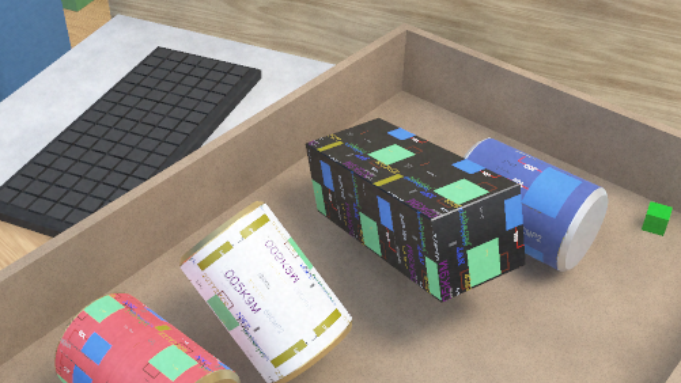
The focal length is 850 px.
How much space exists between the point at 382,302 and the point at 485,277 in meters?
0.097

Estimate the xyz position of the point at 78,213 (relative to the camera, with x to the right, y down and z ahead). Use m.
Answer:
(-0.225, 0.019, 0.719)

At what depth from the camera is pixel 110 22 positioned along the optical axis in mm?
1018

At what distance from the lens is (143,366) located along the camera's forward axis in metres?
0.522

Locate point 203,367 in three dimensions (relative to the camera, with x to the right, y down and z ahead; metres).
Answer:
(-0.085, 0.110, 0.523)

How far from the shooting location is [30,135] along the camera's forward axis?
0.837 meters

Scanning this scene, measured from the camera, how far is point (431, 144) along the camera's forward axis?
0.676 meters

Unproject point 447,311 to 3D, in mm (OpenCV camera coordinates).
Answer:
(83, 93, 660)

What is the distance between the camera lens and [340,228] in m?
0.732

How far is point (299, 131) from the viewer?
0.784 m

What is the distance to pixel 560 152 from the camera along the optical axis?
2.651ft

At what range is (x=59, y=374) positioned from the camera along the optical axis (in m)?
0.558

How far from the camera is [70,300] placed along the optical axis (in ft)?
2.093
